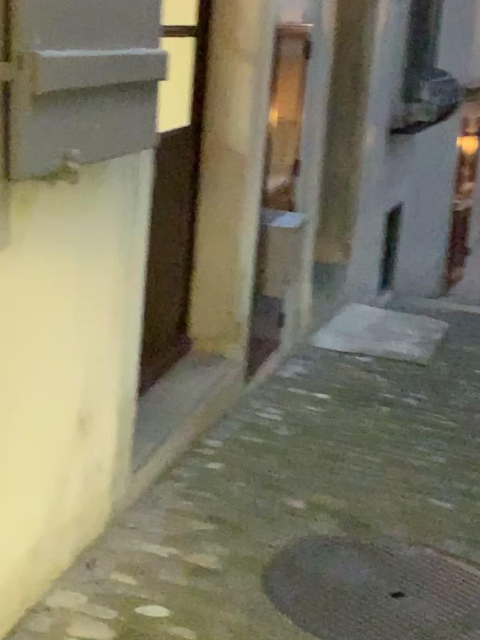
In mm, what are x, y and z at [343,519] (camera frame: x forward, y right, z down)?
(3288, 318, 610)

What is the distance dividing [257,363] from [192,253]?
53 centimetres

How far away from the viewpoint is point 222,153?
4039 mm

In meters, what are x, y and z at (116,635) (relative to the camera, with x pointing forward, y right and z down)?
(2.46, -0.28, 0.71)

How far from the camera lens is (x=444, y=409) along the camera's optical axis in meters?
4.59

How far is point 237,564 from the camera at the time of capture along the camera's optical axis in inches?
115

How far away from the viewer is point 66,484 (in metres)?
2.60

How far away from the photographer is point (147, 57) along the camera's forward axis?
218cm

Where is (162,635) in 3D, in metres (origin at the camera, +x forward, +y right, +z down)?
(2.49, -0.18, 0.72)

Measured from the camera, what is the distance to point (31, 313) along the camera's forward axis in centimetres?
229

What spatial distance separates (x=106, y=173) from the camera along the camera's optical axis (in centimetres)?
269

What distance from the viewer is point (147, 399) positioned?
12.5 ft

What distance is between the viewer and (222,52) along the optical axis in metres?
3.97
